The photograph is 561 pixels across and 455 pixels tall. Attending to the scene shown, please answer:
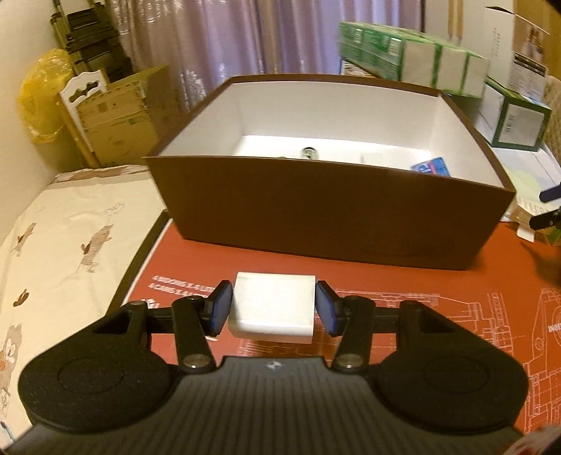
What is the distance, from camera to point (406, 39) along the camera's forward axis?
297mm

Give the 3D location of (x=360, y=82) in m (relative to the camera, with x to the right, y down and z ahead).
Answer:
(0.130, -0.211, 0.337)

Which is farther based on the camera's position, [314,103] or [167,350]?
[314,103]

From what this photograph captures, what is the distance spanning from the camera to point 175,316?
0.085 m

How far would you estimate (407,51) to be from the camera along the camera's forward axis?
1.024 ft

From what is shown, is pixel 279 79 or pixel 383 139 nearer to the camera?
pixel 279 79

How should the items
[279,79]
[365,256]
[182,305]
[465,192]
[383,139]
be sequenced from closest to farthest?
[182,305] < [465,192] < [365,256] < [279,79] < [383,139]

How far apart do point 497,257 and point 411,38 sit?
0.351 metres

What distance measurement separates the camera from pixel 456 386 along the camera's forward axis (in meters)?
0.041

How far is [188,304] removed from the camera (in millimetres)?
96

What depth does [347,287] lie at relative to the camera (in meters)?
0.243

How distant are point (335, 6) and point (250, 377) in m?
1.525

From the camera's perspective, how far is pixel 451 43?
0.342m

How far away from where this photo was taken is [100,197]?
0.882 m

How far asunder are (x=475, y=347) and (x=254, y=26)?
1.576 m

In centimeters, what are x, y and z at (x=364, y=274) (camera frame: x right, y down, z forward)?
(9.1, 5.2, 25.1)

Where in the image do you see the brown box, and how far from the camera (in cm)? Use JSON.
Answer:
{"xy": [333, 224], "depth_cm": 22.8}

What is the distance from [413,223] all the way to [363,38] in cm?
41.6
